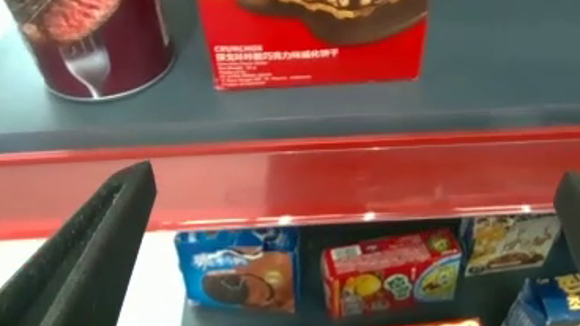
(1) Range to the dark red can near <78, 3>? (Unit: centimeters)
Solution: Roughly 21.9 cm.
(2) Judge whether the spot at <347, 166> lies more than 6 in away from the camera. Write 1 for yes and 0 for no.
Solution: 1
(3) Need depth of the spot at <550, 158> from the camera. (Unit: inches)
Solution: Close to 8.8 in.
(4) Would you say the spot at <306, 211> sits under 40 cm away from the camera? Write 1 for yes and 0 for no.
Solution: 1
